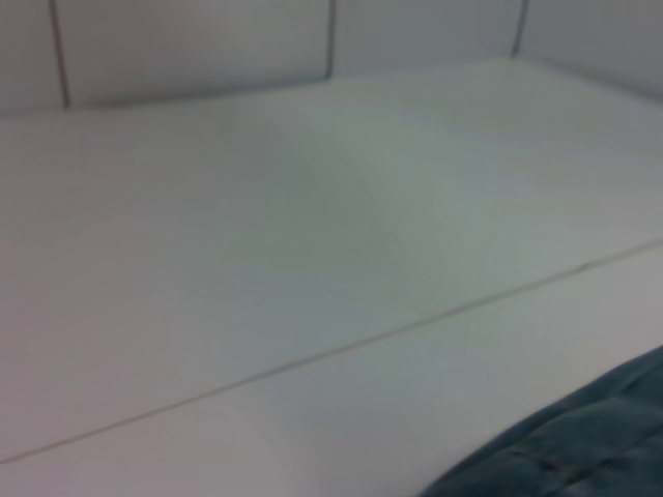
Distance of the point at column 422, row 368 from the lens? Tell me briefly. About 396mm from the camera.
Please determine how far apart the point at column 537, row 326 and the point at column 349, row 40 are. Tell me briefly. The distance is about 644mm.
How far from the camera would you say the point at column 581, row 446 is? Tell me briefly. Maybe 334mm.
